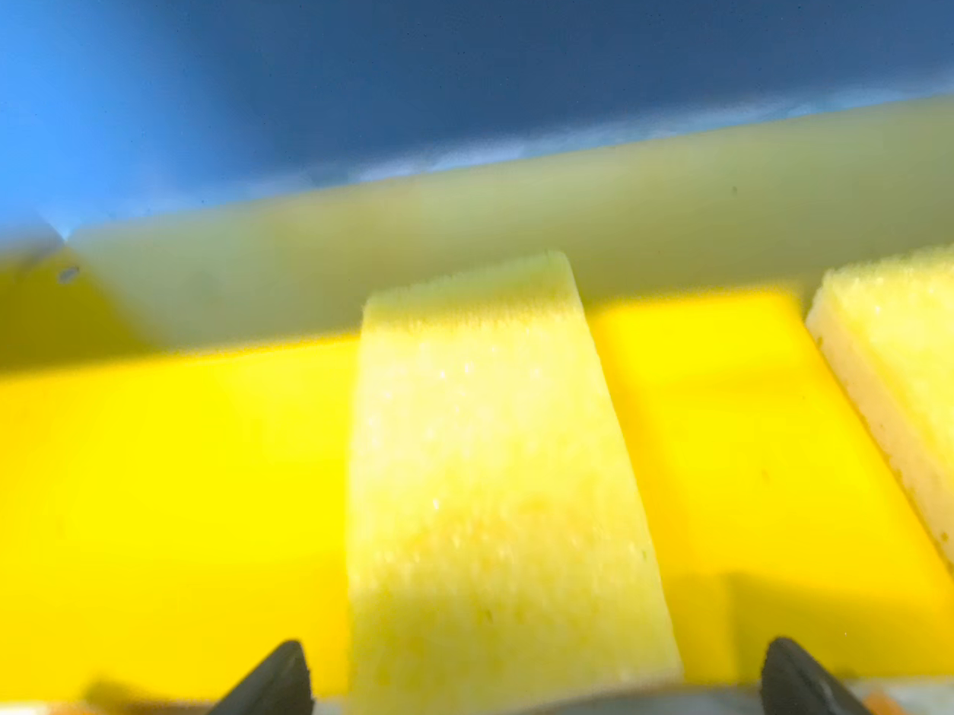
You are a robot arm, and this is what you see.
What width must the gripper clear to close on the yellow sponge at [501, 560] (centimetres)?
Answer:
6.9 cm
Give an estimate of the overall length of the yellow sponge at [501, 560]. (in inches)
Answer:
4.5 in
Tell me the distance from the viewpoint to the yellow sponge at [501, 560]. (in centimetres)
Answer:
11.4 cm
